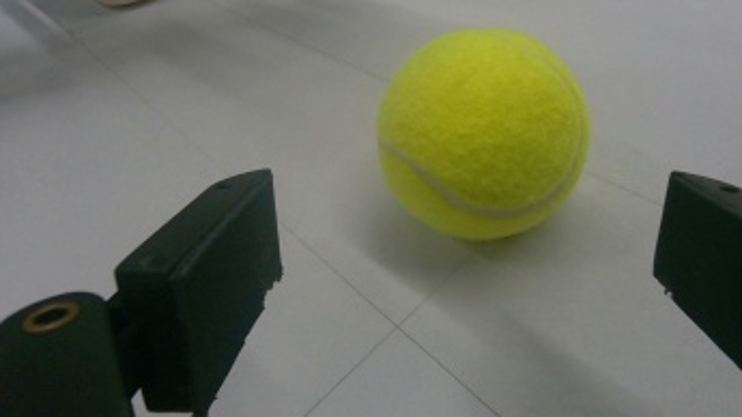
Determine whether the fuzzy yellow-green tennis ball is wider than 26 millimetres. Yes or no?
yes

